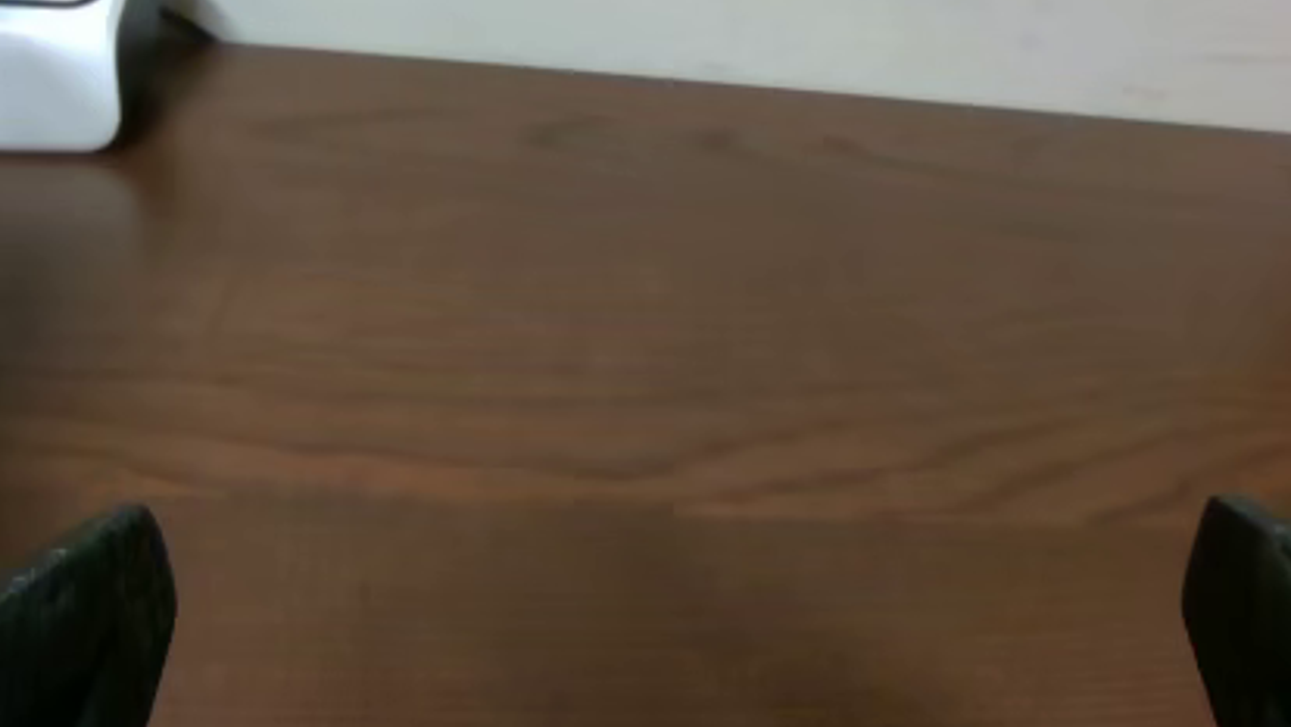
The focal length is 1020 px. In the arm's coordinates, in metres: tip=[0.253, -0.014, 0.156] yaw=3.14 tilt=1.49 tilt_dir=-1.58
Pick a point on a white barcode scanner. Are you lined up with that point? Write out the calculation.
White barcode scanner: at (32, 10)
Spot straight below the gripper: below the picture
Gap right in the picture ≈ -0.265 m
Gap up in the picture ≈ 0.349 m
Picture right, in the arm's axes = (cos(yaw), sin(yaw)) = (cos(3.14), sin(3.14)) = (-1.000, 0.002)
Picture up, in the arm's axes = (-sin(yaw), cos(yaw)) = (-0.002, -1.000)
Move = gap right * picture right + gap up * picture up = -0.265 * (-1.000, 0.002) + 0.349 * (-0.002, -1.000) = (0.264, -0.350) m
Goal = tip + move = (0.253, -0.014) + (0.264, -0.350) = (0.517, -0.364) m
Length of the move = sqrt(0.264^2 + (-0.350)^2) = 0.438 m
Lined up (within 0.02 m)? 0.438 >= 0.02, so no
